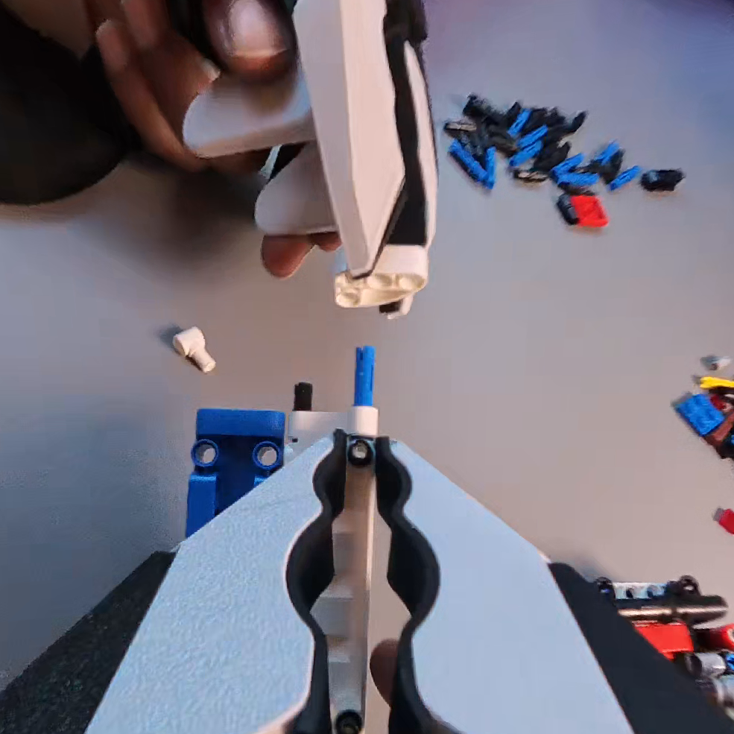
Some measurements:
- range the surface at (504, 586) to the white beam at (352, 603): 0.06 meters
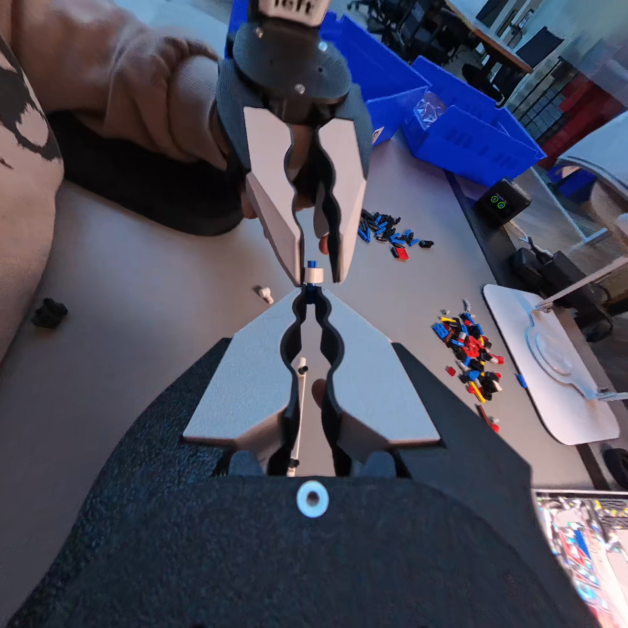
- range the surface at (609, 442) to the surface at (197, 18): 0.92 meters
